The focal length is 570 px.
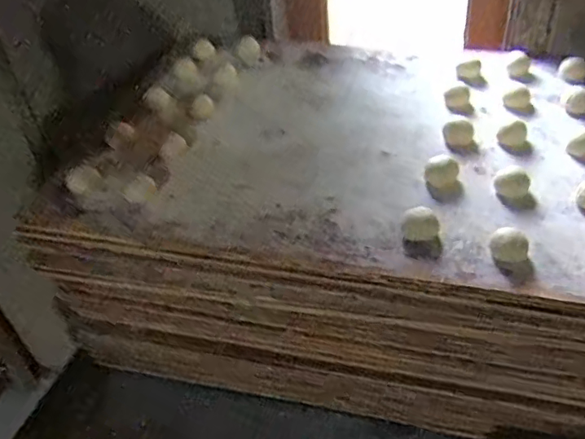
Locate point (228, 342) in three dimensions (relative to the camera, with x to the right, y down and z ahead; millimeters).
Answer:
(-68, 132, 614)

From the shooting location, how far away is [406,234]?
51.1 centimetres

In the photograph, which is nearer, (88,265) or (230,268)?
(230,268)

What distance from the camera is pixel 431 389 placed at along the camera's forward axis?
568 mm

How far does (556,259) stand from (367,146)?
237mm

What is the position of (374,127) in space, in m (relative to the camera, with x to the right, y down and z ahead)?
(0.095, -0.107, 0.666)

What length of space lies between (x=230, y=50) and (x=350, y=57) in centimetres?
17.1

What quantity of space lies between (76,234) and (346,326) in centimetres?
28.3

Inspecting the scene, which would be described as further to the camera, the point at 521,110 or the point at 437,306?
the point at 521,110

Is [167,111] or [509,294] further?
[167,111]

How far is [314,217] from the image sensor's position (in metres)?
0.55

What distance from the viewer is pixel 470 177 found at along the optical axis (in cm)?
57.4

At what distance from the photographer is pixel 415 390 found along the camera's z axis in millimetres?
575

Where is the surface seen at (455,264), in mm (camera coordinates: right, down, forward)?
(142, 39, 491)

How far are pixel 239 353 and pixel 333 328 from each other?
12.6cm

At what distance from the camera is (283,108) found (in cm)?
70.3

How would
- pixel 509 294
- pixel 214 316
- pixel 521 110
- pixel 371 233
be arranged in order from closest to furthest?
pixel 509 294, pixel 371 233, pixel 214 316, pixel 521 110

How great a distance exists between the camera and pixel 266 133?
2.207 ft

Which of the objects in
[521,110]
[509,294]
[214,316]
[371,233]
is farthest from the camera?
[521,110]

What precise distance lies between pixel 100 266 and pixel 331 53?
0.43 meters

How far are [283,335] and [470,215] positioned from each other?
21.9 centimetres

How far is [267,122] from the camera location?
2.250ft

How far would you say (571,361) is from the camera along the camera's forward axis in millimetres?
492
